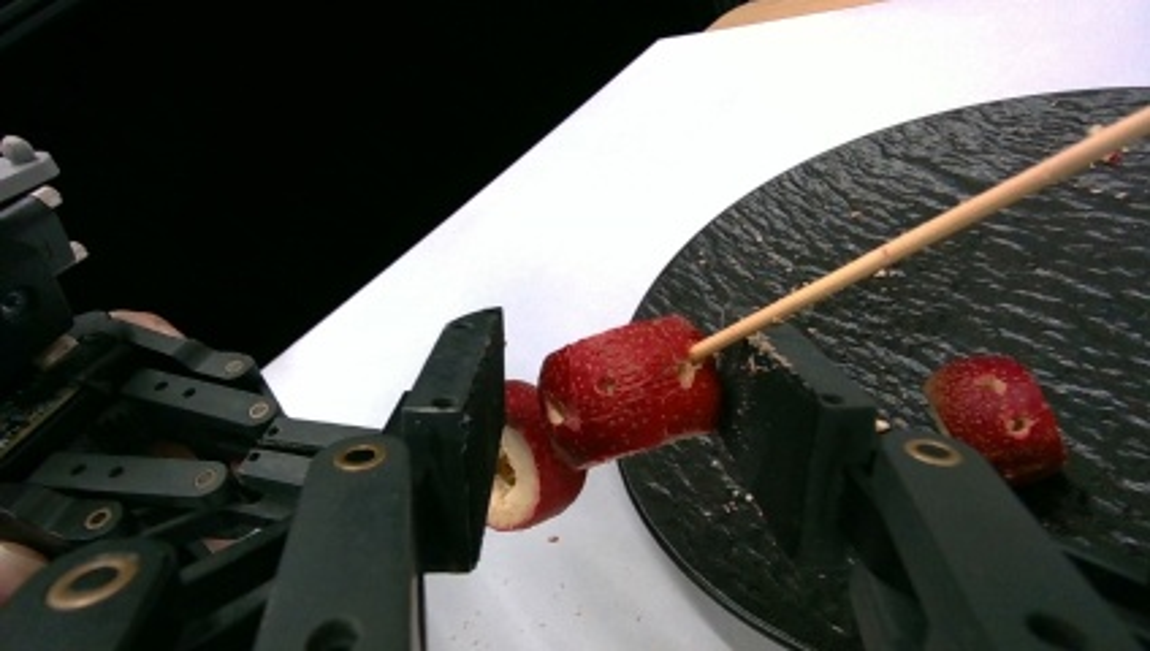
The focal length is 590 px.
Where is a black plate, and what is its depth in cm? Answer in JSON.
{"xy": [1029, 291], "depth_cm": 17.1}
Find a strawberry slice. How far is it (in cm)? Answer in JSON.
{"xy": [627, 397], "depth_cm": 9.1}
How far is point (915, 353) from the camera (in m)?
0.176
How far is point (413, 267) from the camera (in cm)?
49.0
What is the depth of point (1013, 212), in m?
0.191
